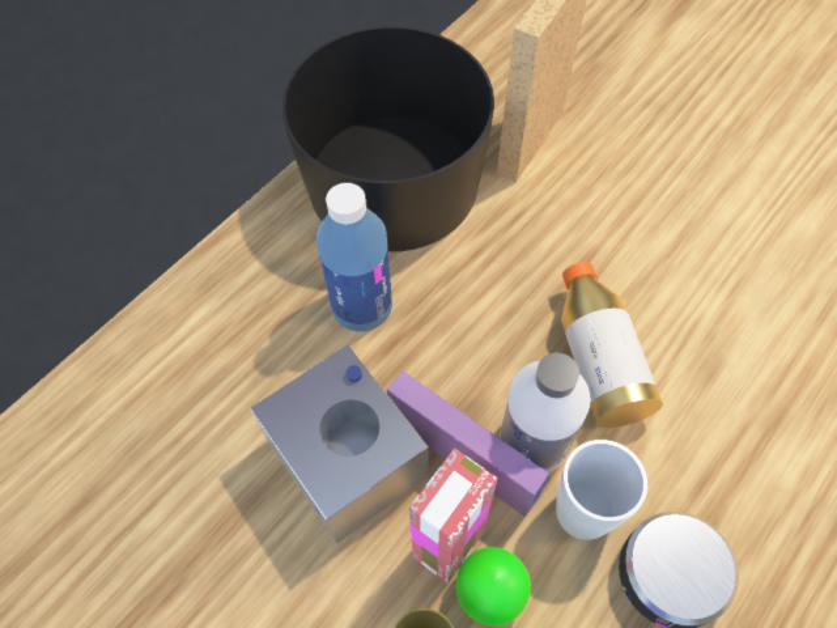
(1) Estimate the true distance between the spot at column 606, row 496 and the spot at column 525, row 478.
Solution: 9 cm
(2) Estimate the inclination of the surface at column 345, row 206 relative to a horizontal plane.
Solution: 1°
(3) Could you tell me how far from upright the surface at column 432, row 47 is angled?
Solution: 3°
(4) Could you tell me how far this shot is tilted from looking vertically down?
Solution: 29°
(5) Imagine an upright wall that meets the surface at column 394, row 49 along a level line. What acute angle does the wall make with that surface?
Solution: 3°
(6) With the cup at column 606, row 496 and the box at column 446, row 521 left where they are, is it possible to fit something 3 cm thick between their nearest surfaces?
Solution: yes
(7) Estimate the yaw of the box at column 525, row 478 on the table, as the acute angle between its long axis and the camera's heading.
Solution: 51°
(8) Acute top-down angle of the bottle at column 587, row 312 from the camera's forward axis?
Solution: 10°
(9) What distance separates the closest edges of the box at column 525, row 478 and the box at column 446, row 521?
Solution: 3 cm
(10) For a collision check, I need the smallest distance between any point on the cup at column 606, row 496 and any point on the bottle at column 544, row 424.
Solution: 1 cm
